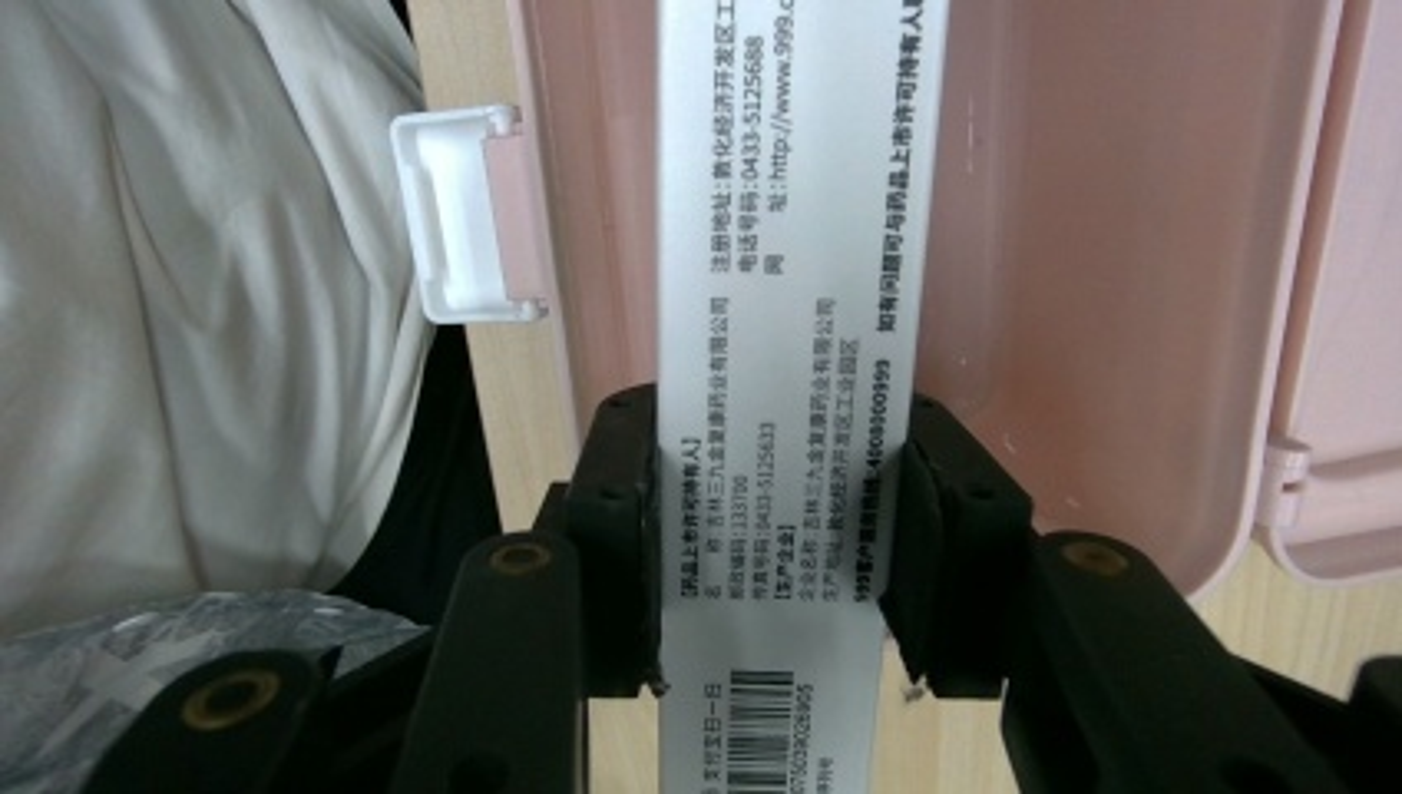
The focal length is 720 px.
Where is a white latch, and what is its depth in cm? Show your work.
Pixel: (444, 140)
Endpoints: (457, 110), (494, 319)
Size in pixels = √((494 - 457)² + (319 - 110)²) = 212 px
Actual size ≈ 4.5 cm
Distance = focal length × actual size / size in pixels = 720 × 4.5 / 212 = 15.3 cm
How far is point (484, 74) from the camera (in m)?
0.248
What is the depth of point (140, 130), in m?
0.230
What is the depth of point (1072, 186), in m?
0.222
